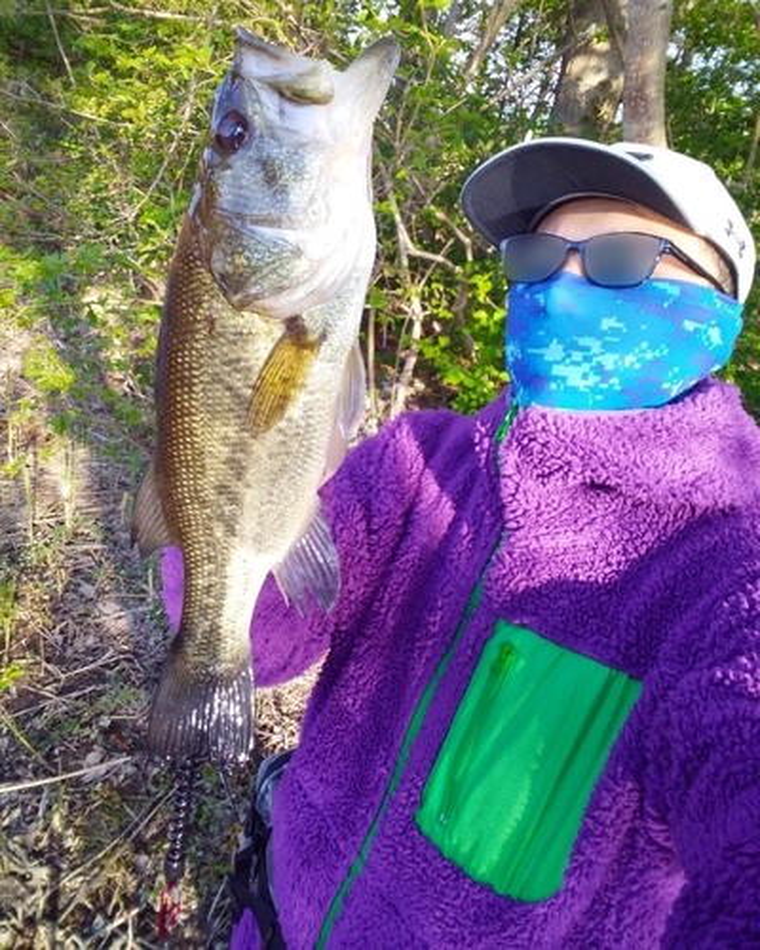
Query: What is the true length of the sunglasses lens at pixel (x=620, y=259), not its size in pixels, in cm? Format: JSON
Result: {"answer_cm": 5.5}
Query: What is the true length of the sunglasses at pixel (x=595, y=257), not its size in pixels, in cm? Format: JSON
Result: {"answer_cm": 15.4}
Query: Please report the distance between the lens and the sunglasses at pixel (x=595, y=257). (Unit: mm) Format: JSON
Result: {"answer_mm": 655}
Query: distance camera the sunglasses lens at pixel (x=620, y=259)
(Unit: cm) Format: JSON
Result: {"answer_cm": 64.9}
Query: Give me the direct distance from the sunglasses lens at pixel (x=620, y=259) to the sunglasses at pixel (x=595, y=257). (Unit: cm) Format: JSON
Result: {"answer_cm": 1.8}
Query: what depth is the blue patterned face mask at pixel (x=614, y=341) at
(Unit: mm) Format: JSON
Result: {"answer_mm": 650}
